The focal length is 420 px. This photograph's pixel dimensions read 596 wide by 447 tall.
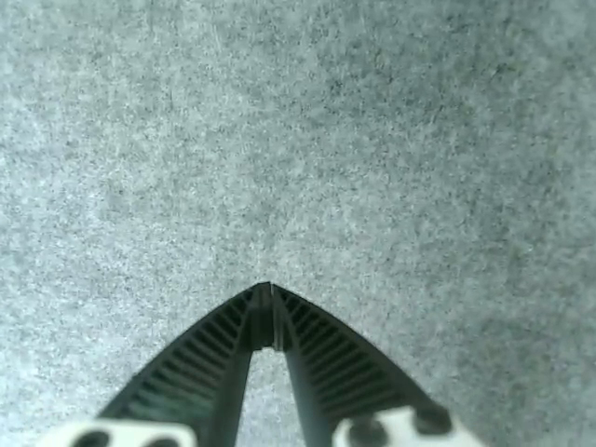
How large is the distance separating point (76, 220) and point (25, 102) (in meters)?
0.055

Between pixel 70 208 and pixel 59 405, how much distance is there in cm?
11.5

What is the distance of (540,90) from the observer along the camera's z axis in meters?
0.181

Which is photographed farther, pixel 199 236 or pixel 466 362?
pixel 466 362

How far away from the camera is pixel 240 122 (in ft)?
0.606

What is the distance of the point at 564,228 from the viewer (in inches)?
7.84

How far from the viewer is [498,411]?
0.759 ft

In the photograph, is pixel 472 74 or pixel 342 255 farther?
pixel 342 255

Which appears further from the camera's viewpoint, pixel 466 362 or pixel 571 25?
pixel 466 362

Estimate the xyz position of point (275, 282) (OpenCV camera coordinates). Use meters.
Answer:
(-0.011, 0.029, 0.208)

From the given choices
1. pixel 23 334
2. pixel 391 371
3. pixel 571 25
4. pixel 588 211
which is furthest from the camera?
pixel 23 334

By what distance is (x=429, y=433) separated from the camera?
0.229ft

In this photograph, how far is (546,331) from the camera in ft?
0.709

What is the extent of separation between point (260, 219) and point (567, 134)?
14.3cm

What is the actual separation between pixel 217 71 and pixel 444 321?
16.2 centimetres

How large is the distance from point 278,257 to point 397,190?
0.064m

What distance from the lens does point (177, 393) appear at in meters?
0.081

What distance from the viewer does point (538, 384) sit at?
0.742 ft

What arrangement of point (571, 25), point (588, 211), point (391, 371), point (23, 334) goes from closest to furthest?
point (391, 371), point (571, 25), point (588, 211), point (23, 334)

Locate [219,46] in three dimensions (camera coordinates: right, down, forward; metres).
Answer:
(-0.032, -0.074, 0.176)

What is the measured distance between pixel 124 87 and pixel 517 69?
168mm

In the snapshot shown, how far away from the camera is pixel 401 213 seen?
0.197 meters

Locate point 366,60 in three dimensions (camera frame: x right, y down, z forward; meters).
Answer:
(0.029, -0.070, 0.178)
